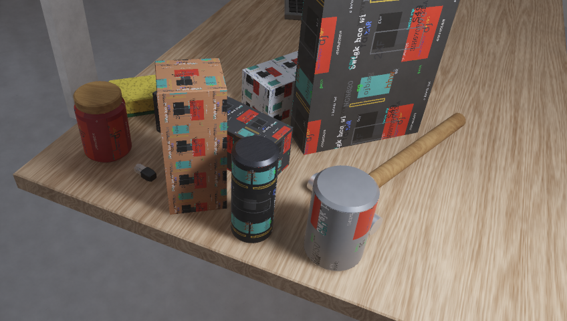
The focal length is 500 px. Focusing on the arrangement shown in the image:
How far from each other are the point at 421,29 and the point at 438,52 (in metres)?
0.058

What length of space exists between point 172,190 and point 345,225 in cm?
22.1

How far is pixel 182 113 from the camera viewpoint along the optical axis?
543mm

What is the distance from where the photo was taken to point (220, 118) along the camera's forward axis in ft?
1.834

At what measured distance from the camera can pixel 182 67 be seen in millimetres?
562

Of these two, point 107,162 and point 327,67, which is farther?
point 107,162

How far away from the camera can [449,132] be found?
2.603 ft

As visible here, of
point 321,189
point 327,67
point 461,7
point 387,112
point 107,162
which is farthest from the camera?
point 461,7

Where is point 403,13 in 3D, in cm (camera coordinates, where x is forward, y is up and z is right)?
(64.9, 19.1, 15.6)

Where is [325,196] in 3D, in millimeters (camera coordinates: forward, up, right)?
(532, -39, 45)

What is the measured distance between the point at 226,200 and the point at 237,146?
0.123m

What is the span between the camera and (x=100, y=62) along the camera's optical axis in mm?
2335

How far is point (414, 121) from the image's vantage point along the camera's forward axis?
79.5cm

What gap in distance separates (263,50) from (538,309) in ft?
2.155

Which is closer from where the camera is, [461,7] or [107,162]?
[107,162]

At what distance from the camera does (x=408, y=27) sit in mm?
667

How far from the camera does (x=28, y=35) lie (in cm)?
247.6

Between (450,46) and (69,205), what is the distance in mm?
810

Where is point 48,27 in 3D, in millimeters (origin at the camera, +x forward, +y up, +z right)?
(1744, 467, -823)

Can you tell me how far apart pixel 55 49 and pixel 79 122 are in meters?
1.312

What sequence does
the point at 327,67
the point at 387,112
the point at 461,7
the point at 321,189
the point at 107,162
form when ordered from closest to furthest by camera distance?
the point at 321,189
the point at 327,67
the point at 107,162
the point at 387,112
the point at 461,7

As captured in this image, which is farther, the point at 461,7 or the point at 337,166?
the point at 461,7

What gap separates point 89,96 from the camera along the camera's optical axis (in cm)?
65.4
